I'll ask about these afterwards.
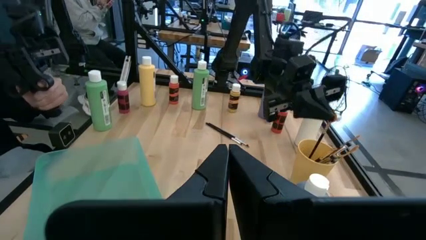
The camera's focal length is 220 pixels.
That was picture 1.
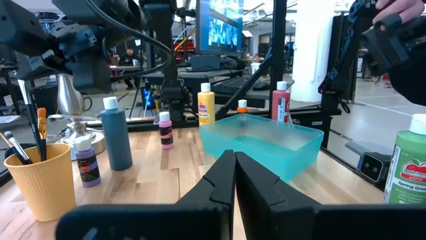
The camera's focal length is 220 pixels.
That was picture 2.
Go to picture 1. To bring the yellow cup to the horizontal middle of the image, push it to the left.
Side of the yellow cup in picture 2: left.
